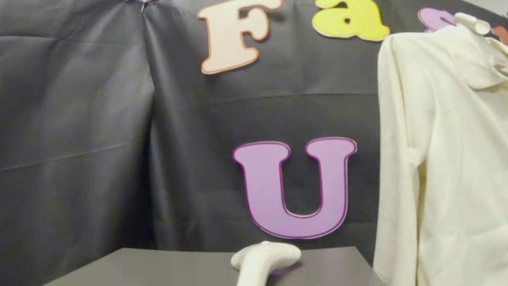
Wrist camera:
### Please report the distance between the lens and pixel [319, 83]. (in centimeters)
66.5

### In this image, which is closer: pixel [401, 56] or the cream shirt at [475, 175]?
cream shirt at [475, 175]

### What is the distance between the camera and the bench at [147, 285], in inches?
12.0

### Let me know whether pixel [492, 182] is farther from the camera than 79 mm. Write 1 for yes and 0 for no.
1

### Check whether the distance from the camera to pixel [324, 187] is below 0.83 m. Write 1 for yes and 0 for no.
1

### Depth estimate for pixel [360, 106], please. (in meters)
0.636

